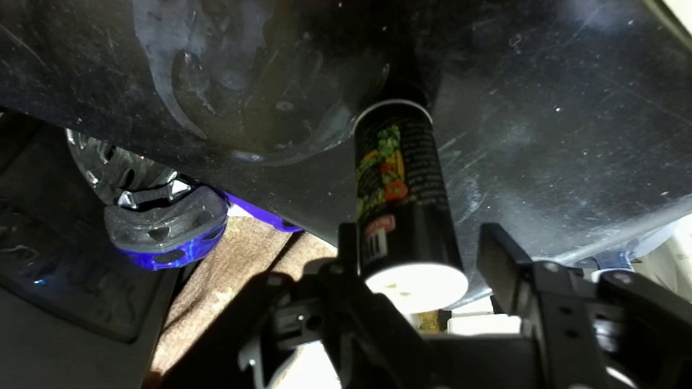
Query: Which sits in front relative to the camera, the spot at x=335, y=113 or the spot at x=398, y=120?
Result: The spot at x=398, y=120
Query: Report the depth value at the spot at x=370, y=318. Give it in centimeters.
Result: 9.2 cm
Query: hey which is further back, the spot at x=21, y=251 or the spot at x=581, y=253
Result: The spot at x=21, y=251
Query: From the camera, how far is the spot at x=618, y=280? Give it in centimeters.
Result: 11.5 cm
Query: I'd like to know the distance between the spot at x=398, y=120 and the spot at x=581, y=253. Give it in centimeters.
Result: 17.0 cm
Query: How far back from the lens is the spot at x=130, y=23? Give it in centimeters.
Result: 18.0 cm
